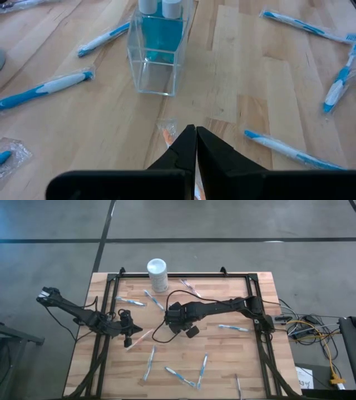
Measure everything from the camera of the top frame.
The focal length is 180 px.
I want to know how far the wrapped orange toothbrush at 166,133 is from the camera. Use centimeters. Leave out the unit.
21.7
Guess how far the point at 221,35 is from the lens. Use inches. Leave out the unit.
13.0
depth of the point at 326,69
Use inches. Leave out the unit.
11.7
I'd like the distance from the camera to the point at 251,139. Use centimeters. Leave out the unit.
21.7
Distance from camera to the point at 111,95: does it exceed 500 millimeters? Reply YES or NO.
NO.
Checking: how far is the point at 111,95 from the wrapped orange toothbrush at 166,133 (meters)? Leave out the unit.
0.092
